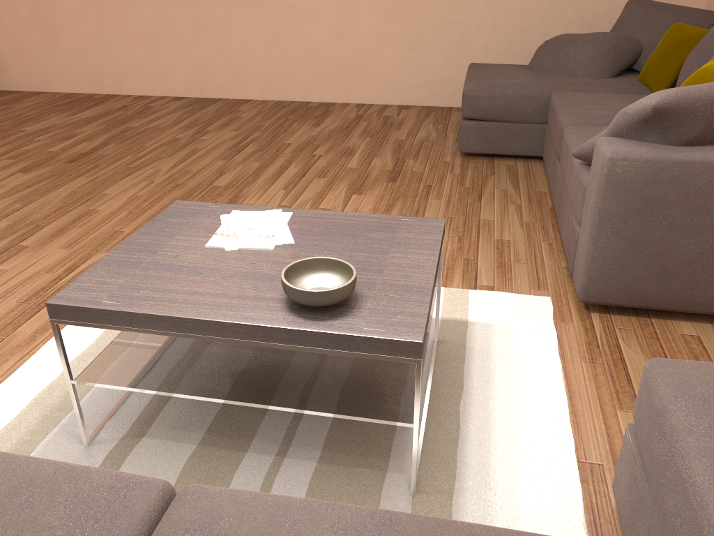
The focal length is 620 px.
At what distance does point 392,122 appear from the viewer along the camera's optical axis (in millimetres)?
5975

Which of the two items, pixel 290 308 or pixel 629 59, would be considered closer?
pixel 290 308

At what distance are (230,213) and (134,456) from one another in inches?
37.4

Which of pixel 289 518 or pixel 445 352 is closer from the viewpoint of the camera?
pixel 289 518

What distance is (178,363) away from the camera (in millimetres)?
2033

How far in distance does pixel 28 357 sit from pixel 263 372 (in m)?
1.18

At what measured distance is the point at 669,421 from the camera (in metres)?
1.39

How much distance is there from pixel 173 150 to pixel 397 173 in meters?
1.95

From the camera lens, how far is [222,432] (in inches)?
83.3

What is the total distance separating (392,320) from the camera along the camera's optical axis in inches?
67.5

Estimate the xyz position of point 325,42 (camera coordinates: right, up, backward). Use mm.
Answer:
(-327, 2369, -6513)

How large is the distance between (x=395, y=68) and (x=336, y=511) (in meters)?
5.94

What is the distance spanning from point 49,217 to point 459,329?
107 inches

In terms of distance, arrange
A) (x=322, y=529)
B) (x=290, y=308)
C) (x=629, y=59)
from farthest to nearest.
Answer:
(x=629, y=59) → (x=290, y=308) → (x=322, y=529)

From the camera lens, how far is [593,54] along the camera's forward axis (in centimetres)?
479

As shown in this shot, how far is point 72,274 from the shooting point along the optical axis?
3184 millimetres

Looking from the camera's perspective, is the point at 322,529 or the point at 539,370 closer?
the point at 322,529

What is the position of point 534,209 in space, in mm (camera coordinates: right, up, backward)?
(1131, 371, -3941)

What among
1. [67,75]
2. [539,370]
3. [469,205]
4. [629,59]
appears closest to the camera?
[539,370]

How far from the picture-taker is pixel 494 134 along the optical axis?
15.7ft

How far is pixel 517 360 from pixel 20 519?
6.10 feet

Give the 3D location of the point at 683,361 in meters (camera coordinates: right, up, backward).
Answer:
(0.83, -0.24, -1.58)

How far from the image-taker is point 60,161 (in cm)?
492
